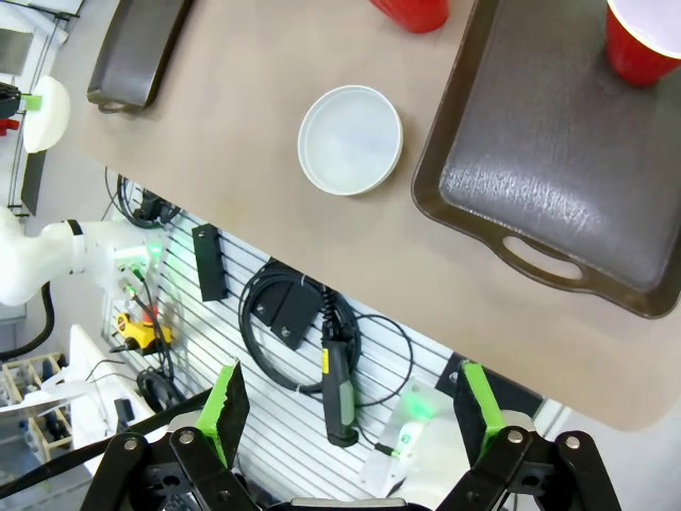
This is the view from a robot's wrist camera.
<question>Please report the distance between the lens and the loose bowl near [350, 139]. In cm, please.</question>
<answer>41.2cm</answer>
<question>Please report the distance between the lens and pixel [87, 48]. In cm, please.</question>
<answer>208.8cm</answer>
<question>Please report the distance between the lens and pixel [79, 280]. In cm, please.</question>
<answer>224.3cm</answer>
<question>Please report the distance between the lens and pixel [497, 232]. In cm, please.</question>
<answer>34.9cm</answer>
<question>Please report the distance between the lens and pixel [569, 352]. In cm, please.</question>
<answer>33.2cm</answer>
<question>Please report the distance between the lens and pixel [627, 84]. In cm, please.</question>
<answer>27.7cm</answer>
